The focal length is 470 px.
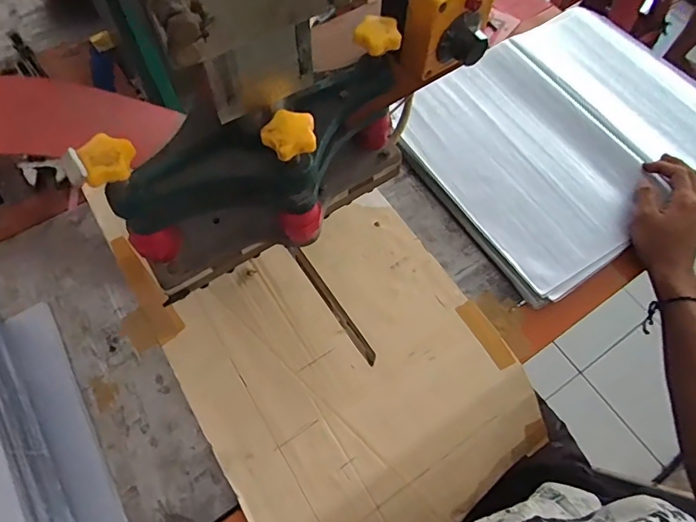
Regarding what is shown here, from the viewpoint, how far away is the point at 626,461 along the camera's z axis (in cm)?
124.3

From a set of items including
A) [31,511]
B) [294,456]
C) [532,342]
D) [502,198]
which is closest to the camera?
[31,511]

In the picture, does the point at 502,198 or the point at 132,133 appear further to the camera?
the point at 502,198

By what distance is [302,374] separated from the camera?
1.597 feet

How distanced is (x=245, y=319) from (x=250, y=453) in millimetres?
136

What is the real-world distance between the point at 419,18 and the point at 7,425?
0.482 m

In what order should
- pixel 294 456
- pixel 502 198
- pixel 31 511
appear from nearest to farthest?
pixel 31 511 → pixel 294 456 → pixel 502 198

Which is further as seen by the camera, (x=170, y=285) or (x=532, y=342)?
(x=532, y=342)

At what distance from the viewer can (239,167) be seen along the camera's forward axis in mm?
359

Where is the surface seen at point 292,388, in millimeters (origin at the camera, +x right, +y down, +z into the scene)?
(-56, 129, 480)

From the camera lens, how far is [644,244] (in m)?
0.517

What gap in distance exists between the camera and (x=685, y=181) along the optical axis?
20.86 inches

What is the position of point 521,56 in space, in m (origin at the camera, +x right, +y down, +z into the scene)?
(0.245, -0.289, 0.651)

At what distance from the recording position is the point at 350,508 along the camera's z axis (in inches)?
17.44

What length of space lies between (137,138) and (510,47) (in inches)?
20.27

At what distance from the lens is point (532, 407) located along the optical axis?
1.653 ft

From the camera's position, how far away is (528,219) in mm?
545

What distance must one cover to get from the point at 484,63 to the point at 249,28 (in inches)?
19.27

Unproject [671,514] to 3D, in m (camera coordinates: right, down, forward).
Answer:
(0.218, 0.170, 0.322)

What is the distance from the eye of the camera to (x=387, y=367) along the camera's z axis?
1.598ft

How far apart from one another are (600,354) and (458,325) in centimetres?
87.3

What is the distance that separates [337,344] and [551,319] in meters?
0.232

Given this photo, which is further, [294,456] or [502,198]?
[502,198]
